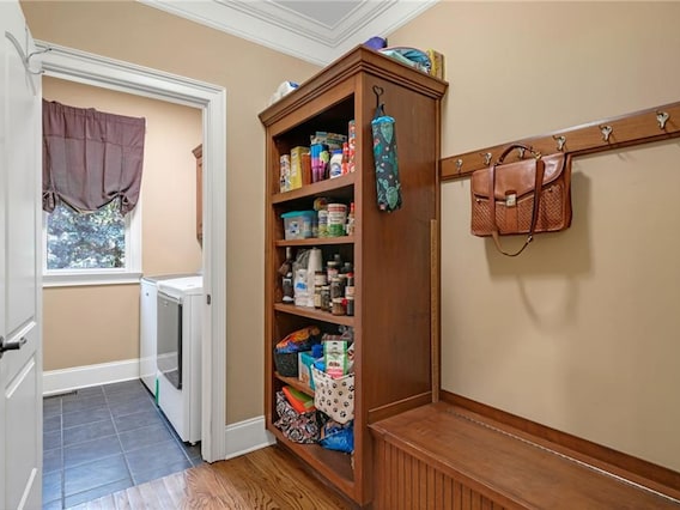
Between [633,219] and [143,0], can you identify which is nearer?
[633,219]

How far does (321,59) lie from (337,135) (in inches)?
35.5

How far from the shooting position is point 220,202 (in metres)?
2.17

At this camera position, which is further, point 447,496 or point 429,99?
point 429,99

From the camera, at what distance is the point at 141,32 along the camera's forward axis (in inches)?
77.3

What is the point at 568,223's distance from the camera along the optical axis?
1329 mm

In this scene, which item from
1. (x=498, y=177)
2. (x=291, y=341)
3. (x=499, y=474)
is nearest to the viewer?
(x=499, y=474)

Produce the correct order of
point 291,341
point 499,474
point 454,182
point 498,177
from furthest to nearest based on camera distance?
point 291,341
point 454,182
point 498,177
point 499,474

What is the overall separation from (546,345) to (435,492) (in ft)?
2.27

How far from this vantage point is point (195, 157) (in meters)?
3.89

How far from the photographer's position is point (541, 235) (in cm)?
149

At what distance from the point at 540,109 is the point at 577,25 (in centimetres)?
30

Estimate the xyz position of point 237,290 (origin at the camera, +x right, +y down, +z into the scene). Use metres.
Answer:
(-0.61, 0.21, 2.26)

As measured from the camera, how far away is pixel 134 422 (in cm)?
270

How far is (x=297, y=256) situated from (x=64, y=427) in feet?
6.68

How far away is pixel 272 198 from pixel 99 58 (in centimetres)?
108

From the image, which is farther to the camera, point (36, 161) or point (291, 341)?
point (291, 341)

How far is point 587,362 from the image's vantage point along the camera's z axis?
1.37 m

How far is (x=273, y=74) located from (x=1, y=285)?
6.10ft

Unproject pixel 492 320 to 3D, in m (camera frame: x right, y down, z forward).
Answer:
(0.67, 0.29, 1.67)

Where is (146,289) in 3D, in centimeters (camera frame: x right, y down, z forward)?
(-173, 31, 340)

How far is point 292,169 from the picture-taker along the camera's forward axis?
86.1 inches

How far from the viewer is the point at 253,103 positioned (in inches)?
91.3
